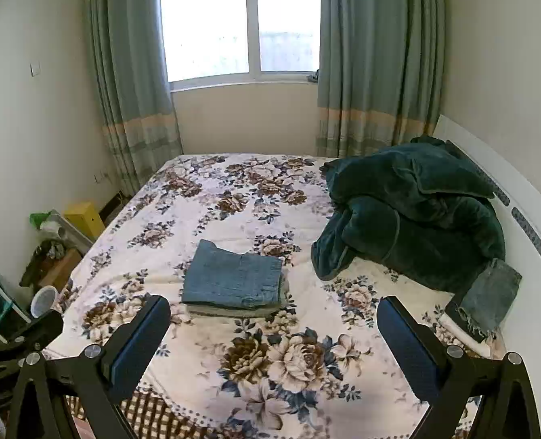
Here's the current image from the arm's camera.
1. Length of the straight line joining the spot at (291, 65) and the spot at (229, 322) in centimetres? Answer in a sentence.
The segment joining the spot at (291, 65) and the spot at (229, 322) has a length of 176.7 centimetres.
2. What's the camera depth reading for the spot at (237, 19) in centimetres? Tell me briefly.
The spot at (237, 19) sits 139.9 centimetres from the camera.
3. Now determine: the spot at (140, 279) or the spot at (291, 65), which is farther from the camera? Answer in a sentence.
Comparing the spot at (291, 65) and the spot at (140, 279), the more distant object is the spot at (291, 65).
